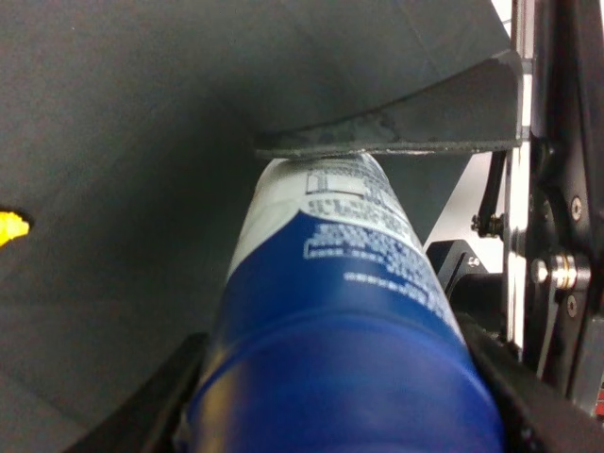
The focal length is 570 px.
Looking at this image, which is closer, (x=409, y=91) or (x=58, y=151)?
(x=58, y=151)

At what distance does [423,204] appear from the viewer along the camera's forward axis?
0.524m

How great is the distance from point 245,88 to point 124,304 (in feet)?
0.556

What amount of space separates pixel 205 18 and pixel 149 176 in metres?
0.116

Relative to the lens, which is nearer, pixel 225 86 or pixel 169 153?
pixel 169 153

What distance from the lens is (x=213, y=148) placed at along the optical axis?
38.3cm

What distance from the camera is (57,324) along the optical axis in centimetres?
31.2

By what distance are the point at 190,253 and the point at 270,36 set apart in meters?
0.171

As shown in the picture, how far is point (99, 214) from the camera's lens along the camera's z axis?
0.331 metres

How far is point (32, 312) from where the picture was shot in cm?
30.5

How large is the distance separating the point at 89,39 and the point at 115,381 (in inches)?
7.75

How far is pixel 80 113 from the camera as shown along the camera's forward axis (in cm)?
32.7

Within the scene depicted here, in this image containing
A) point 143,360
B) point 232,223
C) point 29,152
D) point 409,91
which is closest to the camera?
point 29,152

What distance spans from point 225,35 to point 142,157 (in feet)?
0.356

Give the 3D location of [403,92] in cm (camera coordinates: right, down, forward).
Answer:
(9.2, -11.7, 51.8)

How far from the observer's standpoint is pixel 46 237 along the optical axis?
12.27 inches

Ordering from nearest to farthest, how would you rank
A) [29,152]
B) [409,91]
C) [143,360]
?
[29,152] < [143,360] < [409,91]

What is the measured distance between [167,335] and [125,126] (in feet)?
0.422

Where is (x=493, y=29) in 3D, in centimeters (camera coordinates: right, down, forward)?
(20.6, -20.8, 62.1)

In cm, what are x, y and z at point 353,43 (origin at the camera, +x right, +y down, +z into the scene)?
(4.3, -14.9, 47.7)

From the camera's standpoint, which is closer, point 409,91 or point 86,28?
point 86,28

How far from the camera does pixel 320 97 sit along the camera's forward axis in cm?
44.9

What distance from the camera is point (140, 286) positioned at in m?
0.344
